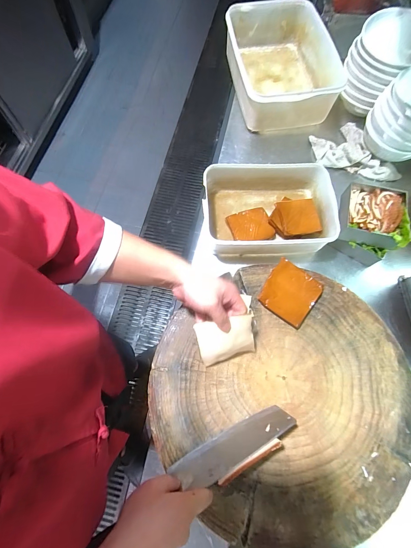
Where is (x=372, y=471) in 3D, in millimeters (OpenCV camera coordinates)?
(270, 319, 444)

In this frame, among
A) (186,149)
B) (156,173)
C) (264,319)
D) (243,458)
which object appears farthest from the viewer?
(156,173)

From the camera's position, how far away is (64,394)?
287 millimetres

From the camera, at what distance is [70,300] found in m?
0.339

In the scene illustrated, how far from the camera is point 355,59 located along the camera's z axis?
2.394 feet

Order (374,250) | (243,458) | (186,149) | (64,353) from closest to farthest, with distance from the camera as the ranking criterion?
1. (64,353)
2. (243,458)
3. (374,250)
4. (186,149)

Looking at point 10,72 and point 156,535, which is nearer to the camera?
point 156,535

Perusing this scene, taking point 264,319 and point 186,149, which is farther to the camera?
point 186,149

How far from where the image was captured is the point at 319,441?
0.469 m

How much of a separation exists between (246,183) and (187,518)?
0.656 metres

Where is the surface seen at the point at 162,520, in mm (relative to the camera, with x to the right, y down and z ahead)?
(-48, 280, 311)

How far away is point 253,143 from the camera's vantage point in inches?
31.11

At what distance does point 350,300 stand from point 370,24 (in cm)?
73.6

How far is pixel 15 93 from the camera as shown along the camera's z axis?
1.461 m

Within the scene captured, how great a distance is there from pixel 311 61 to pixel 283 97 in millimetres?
296

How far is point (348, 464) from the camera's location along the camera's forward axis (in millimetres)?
451

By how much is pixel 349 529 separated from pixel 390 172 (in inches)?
31.43

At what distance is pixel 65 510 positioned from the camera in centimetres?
26.0

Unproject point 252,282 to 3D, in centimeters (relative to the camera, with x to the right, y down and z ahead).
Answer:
(9.5, 1.6, 55.2)

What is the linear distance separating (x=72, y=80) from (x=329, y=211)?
7.631 feet

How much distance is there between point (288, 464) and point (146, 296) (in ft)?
3.694

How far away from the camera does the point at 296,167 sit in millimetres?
654
